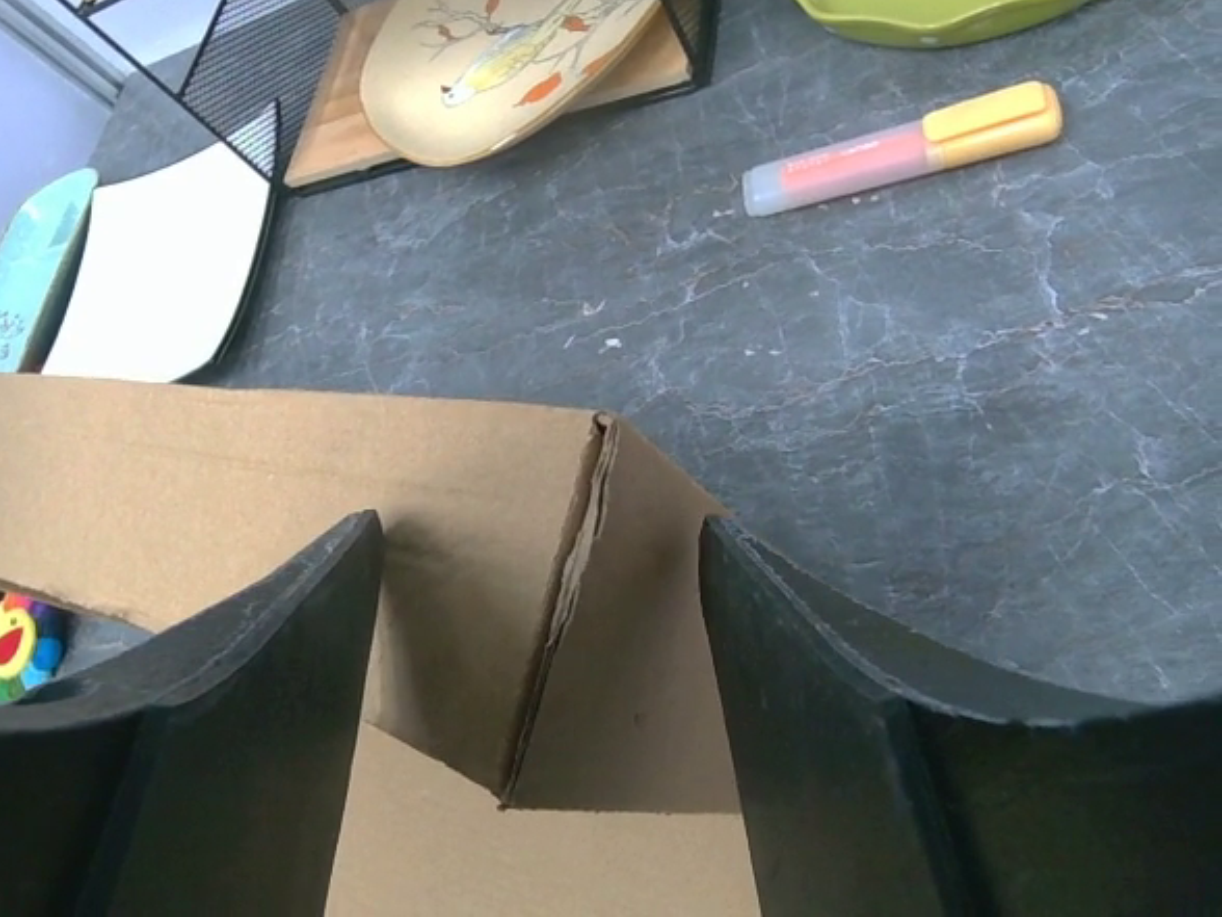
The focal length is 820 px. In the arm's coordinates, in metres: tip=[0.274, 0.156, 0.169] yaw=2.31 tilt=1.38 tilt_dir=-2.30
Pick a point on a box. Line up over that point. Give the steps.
Box: at (541, 651)
Where the gripper would land: (542, 533)
Offset right in the image ≈ 0.006 m
Offset up in the image ≈ -0.024 m
Image right, in the arm's axes = (cos(yaw), sin(yaw)) = (cos(2.31), sin(2.31)) = (-0.674, 0.739)
Image up, in the arm's axes = (-sin(yaw), cos(yaw)) = (-0.739, -0.674)
Move = offset right * image right + offset up * image up = 0.006 * (-0.674, 0.739) + (-0.024) * (-0.739, -0.674) = (0.014, 0.021) m
New position = tip + move = (0.274, 0.156) + (0.014, 0.021) = (0.288, 0.177) m
Length of the move = sqrt(0.014^2 + 0.021^2) = 0.025 m
Already lined up (within 0.02 m)? 0.025 >= 0.02, so no
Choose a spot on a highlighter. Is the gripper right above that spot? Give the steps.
Highlighter: at (1017, 117)
Where the gripper would land: (542, 533)
Offset right in the image ≈ 0.118 m
Offset up in the image ≈ 0.181 m
Image right, in the arm's axes = (cos(yaw), sin(yaw)) = (cos(2.31), sin(2.31)) = (-0.674, 0.739)
Image up, in the arm's axes = (-sin(yaw), cos(yaw)) = (-0.739, -0.674)
Move = offset right * image right + offset up * image up = 0.118 * (-0.674, 0.739) + 0.181 * (-0.739, -0.674) = (-0.213, -0.035) m
New position = tip + move = (0.274, 0.156) + (-0.213, -0.035) = (0.061, 0.121) m
Length of the move = sqrt((-0.213)^2 + (-0.035)^2) = 0.216 m
Lined up (within 0.02 m)? 0.216 >= 0.02, so no
